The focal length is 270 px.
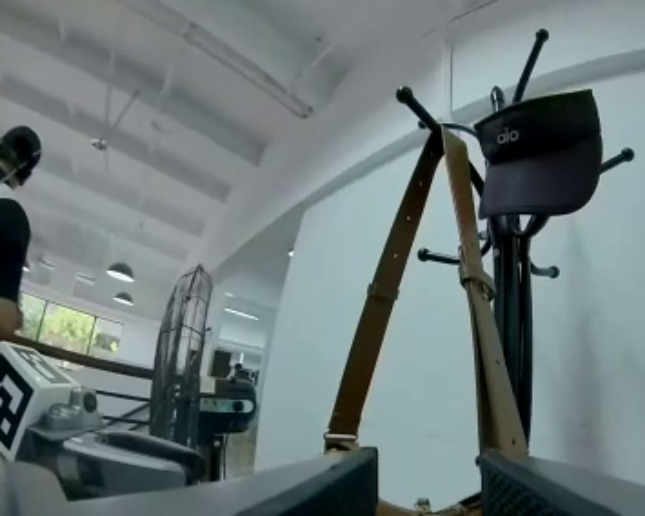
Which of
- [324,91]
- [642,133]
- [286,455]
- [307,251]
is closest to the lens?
[642,133]

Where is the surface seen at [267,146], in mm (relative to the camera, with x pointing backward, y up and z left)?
(-3431, 1328, 686)

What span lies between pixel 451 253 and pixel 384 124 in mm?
909

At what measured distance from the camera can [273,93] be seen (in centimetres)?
244.8

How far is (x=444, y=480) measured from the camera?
1.488 feet

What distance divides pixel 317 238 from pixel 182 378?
0.928 m

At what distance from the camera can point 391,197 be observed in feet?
3.637

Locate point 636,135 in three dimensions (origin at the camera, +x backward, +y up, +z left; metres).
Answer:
(-0.400, 0.388, -0.755)

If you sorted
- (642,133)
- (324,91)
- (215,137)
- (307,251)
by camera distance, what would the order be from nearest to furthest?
1. (642,133)
2. (307,251)
3. (324,91)
4. (215,137)

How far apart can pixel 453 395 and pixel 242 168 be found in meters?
3.661

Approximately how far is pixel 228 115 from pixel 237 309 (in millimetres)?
2457

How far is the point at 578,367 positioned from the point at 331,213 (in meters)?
1.285

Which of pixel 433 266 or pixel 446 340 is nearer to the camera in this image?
pixel 446 340

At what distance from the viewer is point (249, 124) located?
10.309 feet

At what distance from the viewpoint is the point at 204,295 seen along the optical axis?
2.726 ft

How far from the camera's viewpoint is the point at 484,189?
28.1cm

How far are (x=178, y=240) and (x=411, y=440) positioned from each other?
5465 mm

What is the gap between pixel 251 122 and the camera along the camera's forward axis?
3107mm

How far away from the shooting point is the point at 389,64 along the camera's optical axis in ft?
5.778

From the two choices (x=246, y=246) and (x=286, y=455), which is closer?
(x=286, y=455)

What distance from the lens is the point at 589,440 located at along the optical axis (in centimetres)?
26.2

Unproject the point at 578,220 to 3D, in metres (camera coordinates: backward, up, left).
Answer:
(-0.462, 0.120, -0.574)

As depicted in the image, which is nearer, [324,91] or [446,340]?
[446,340]
